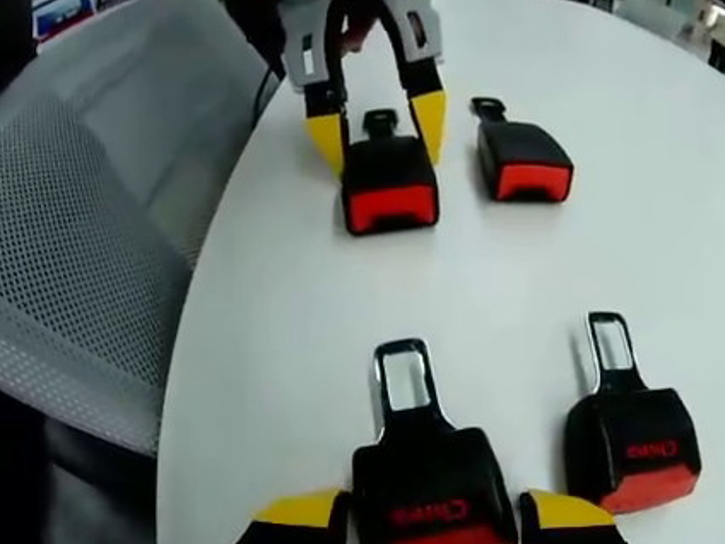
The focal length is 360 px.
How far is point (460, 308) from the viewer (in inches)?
6.72

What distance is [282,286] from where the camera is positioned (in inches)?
7.68

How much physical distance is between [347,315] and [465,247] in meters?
0.08

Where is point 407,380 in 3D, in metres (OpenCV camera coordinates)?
(0.019, 0.046, 0.147)

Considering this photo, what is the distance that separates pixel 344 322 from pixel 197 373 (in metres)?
0.08

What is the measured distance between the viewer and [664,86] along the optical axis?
39.1cm

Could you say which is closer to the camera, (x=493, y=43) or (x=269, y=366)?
(x=269, y=366)

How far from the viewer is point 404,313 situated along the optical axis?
173 mm

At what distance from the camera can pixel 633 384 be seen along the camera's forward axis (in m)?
0.12

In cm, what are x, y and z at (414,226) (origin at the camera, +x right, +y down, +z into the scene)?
(2.9, -2.6, 20.4)

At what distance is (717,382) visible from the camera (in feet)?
0.39

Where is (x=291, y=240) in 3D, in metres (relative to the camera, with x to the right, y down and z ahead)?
(-0.043, -0.020, 0.217)

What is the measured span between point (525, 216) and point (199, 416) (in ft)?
0.70

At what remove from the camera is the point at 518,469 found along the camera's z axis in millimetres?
119

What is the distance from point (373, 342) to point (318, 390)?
3.4cm

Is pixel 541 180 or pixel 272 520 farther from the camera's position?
pixel 541 180

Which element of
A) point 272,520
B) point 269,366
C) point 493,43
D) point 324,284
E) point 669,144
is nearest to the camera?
point 272,520

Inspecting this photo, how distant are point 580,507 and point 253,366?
5.85 inches

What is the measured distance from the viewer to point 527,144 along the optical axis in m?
0.21

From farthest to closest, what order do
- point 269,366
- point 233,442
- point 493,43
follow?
point 493,43, point 269,366, point 233,442

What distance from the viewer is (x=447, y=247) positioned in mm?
197

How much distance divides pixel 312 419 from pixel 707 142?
51.4cm
